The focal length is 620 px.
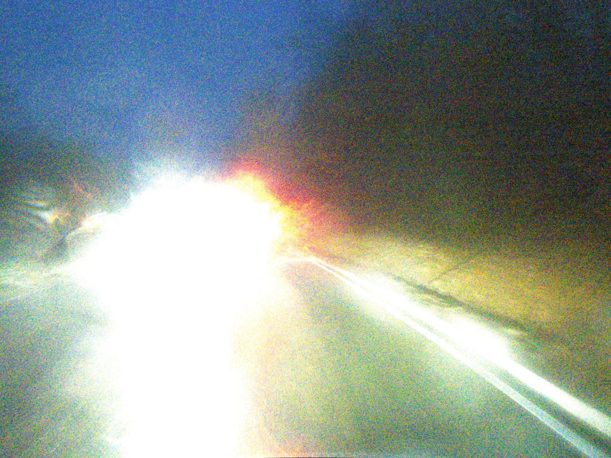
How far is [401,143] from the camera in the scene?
3344cm

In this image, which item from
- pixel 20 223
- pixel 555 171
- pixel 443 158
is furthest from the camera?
pixel 20 223

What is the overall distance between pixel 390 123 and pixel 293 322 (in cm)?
1917

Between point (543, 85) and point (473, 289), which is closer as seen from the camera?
point (473, 289)

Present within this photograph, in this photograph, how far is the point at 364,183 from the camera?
36.9 m

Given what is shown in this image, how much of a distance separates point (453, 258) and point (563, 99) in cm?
542

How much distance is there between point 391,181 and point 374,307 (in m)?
21.3

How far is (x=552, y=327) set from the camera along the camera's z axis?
886 centimetres

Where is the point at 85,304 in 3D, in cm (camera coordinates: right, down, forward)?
(-405, 133, 1139)

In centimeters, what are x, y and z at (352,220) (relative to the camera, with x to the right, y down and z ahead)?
(273, -47, 3566)

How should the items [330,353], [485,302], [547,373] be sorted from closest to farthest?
[547,373]
[330,353]
[485,302]

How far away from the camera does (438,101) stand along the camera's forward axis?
27748 millimetres

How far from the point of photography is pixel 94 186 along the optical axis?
53.5m

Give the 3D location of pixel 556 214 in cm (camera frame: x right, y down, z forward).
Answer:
(588, -32, 1440)

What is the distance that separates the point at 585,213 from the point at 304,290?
20.6 feet

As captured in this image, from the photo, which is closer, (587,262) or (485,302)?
(587,262)

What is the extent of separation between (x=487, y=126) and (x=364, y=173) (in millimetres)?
18538

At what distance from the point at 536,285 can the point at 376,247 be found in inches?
524

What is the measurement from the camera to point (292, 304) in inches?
457

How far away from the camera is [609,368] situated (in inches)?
215

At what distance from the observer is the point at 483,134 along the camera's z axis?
69.6ft

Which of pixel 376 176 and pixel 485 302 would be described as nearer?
pixel 485 302

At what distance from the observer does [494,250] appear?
14417mm
